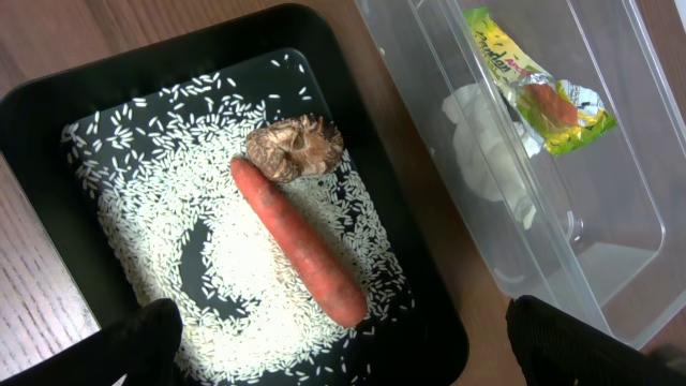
If the gripper were to line up with the snack wrapper at 561,107, would it shift left or right?
Right
Along the gripper's own up/down axis, how far is the snack wrapper at 561,107 from the gripper's pointing line? Round it. Write numbers in words.
Up: two centimetres
to reach the black tray at 60,98 the gripper should move how much each direction in its frame
Round it. Write numbers in words.
Left: sixteen centimetres; up: four centimetres; forward: twelve centimetres
Determine if the end effector, advanced 8 centimetres along its pointing direction, would still be short of the snack wrapper at 561,107.
Yes
How much space is there between your fingertips and the carrot at 334,290? Round it. Write numbers in words.
Thirteen centimetres
